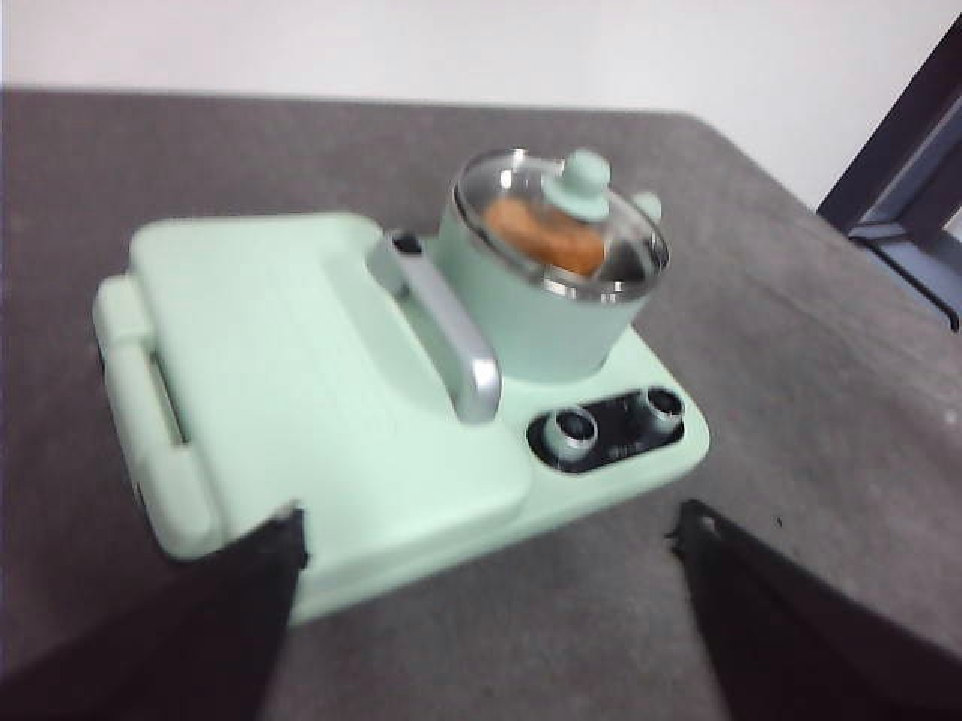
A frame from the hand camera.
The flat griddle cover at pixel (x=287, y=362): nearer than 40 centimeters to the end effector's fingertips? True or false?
true
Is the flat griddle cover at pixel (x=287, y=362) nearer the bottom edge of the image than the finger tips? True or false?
false
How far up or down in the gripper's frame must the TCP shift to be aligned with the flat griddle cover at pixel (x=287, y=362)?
6.1 centimeters down
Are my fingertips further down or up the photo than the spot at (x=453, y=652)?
up
